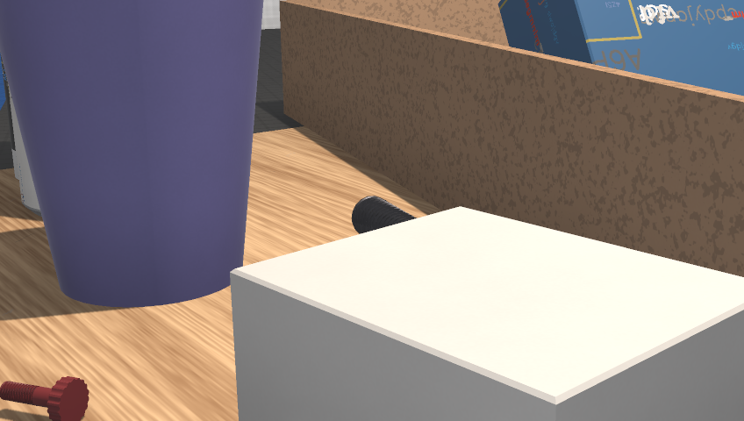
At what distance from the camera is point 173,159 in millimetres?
313

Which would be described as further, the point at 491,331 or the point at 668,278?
the point at 668,278

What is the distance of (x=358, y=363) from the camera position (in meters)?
0.19

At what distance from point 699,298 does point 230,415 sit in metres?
0.12

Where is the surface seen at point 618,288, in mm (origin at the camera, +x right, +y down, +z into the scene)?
(50, 16, 203)

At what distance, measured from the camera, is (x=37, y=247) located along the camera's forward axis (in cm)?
39.4

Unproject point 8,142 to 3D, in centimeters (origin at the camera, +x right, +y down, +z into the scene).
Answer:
(-21.8, -4.1, 60.1)

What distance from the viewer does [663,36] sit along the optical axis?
403mm

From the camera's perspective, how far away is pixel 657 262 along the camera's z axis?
21.9 cm

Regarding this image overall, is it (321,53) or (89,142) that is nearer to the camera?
(89,142)

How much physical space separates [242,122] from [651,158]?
0.431 ft

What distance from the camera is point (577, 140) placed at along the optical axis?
322mm

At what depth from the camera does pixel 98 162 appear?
0.31 metres

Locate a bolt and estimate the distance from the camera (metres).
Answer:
(57, 399), 0.244 metres

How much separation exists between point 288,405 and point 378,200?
158 millimetres

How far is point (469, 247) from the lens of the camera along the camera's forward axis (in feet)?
0.76

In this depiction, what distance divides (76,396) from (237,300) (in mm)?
59

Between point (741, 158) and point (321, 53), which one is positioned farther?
point (321, 53)
